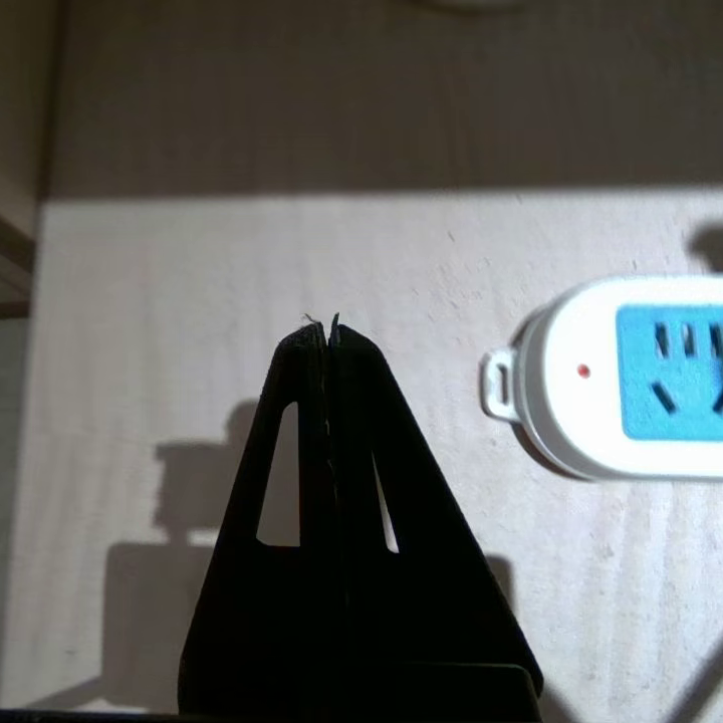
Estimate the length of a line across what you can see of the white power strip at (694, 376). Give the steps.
Physical size ≈ 5.5 cm
Edge pixels: (692, 481), (696, 275)
Apparent size = √((696 − 692)² + (481 − 275)²) = 206 px
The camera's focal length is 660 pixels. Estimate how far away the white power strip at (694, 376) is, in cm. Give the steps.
Distance = focal length × physical size ÷ apparent size = 660 × 5.5 ÷ 206 = 17.6 cm
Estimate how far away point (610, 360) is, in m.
0.172
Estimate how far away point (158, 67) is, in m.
0.231
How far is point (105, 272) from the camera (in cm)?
22.0
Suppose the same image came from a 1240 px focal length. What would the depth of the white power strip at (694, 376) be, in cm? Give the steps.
Distance = focal length × physical size ÷ apparent size = 1240 × 5.5 ÷ 206 = 33.1 cm
